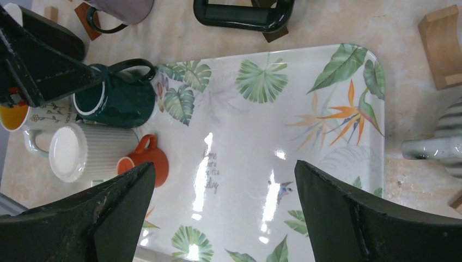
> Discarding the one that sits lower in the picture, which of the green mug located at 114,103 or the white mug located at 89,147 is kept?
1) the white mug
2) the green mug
2
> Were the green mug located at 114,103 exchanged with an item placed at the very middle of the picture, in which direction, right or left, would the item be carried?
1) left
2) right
1
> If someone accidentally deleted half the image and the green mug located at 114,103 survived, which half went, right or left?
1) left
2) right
2
